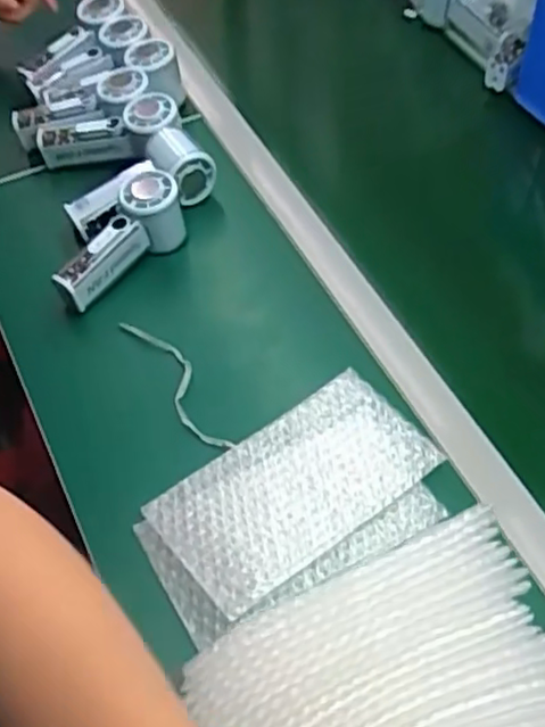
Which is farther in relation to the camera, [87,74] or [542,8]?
[87,74]

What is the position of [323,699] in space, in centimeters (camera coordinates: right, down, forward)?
(2.8, 18.5, 37.7)

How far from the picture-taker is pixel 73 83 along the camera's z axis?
94.5 cm

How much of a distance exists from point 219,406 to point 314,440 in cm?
12.9

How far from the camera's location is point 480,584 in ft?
1.377

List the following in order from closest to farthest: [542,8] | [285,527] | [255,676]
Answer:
[255,676], [285,527], [542,8]

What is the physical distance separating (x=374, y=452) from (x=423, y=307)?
2.926 feet

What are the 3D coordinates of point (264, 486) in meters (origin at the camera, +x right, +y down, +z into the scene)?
(-0.006, 0.103, 0.593)

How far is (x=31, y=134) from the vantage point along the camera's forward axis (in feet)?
2.944

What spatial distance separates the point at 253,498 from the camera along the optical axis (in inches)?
23.02

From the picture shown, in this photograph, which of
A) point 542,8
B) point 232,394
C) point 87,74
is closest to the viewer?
point 232,394

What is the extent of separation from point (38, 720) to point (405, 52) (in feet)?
3.659

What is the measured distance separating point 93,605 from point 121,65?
0.771 m

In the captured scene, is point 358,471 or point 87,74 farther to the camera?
point 87,74

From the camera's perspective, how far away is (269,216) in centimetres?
81.0

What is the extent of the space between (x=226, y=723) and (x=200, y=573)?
0.591 feet

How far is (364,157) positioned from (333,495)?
1070 millimetres

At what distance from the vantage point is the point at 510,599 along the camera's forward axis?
0.415m

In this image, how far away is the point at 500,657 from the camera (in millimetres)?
388

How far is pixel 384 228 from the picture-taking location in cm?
153.3

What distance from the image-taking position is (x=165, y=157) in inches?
33.13

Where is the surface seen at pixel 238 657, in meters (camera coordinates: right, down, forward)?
(-0.019, 0.168, 0.398)
